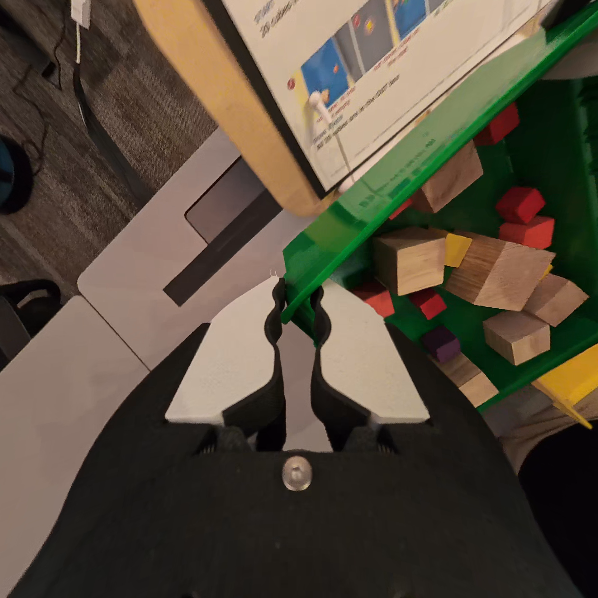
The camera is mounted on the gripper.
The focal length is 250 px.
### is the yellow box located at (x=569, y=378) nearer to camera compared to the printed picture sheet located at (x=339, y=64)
nope

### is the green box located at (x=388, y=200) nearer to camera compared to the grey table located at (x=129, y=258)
yep

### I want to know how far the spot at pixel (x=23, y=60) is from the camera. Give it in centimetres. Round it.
114

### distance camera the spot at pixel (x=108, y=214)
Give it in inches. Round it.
47

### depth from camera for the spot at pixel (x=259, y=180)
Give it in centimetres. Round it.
45

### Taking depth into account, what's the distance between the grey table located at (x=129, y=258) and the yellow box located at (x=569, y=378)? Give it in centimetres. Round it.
81

